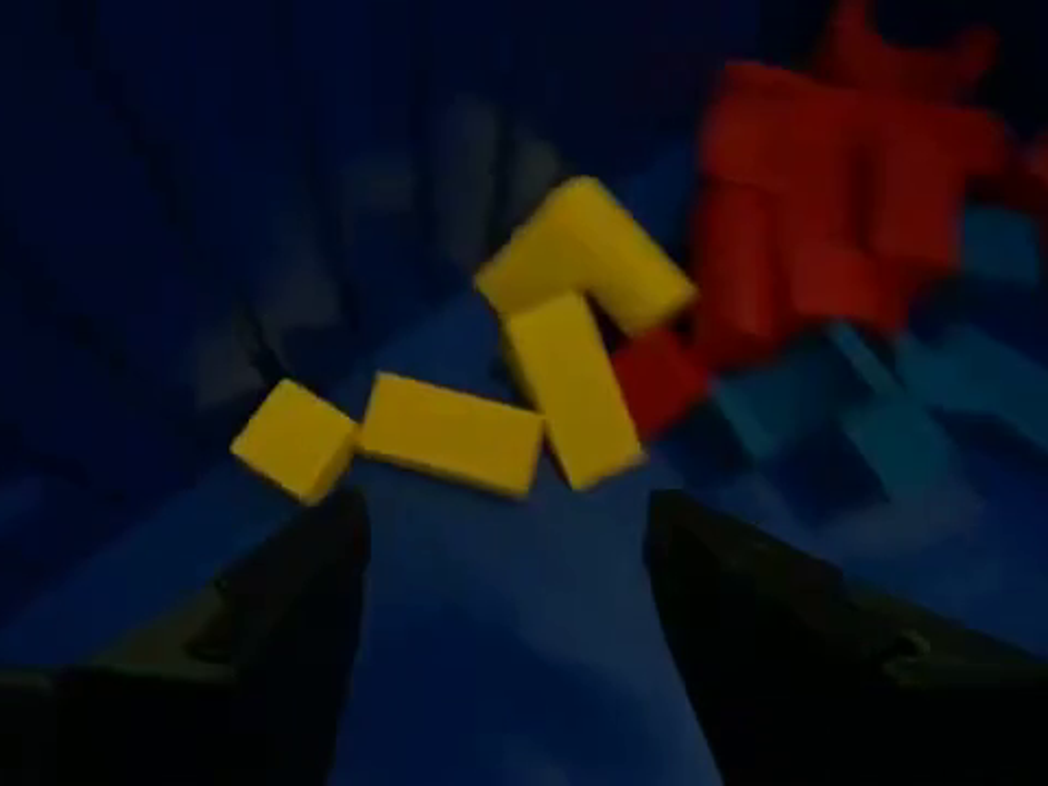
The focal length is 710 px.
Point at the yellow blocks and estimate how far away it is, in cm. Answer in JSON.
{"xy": [507, 405], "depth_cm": 26.8}
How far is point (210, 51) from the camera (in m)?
0.126
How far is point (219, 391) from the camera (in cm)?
21.6
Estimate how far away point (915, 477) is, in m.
0.229
